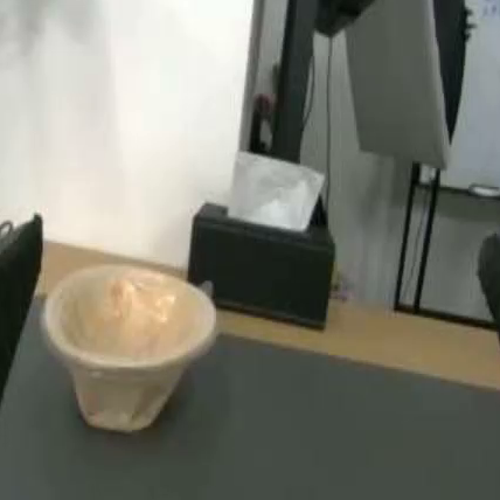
how long the black tissue box in real life
Use metres. -> ~0.194 m
